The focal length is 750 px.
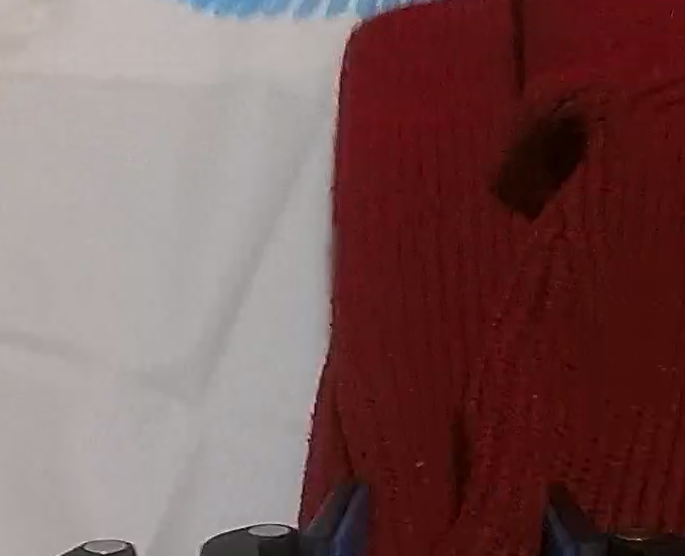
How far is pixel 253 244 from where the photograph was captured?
0.880ft

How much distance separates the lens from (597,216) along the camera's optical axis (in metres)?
0.148

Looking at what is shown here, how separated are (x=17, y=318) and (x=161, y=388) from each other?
0.214 ft

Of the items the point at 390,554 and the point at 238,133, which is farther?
the point at 238,133

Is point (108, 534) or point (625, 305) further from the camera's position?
point (108, 534)

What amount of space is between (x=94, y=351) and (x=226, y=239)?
62 mm

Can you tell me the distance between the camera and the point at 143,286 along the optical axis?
259mm

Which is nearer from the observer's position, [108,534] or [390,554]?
[390,554]

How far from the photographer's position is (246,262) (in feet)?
0.864

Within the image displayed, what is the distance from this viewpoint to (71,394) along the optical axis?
0.233 m

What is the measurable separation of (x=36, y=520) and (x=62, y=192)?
0.134 meters

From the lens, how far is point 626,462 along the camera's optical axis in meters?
0.125

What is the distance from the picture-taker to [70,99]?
1.057 feet

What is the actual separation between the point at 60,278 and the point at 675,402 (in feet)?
0.699

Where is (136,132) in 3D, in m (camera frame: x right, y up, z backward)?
(-0.088, 0.061, -0.306)

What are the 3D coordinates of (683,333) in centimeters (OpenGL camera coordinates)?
(6.6, -1.0, -13.6)

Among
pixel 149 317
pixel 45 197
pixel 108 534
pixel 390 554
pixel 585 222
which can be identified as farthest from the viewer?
pixel 45 197

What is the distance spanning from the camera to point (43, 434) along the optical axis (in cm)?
22.5

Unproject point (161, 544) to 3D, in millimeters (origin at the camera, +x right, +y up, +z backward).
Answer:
(-54, -75, -203)

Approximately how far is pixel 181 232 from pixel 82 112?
3.64 inches

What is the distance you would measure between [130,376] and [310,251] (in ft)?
0.250

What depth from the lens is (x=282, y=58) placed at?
333 mm

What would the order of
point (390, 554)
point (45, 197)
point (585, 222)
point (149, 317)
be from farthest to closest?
1. point (45, 197)
2. point (149, 317)
3. point (585, 222)
4. point (390, 554)
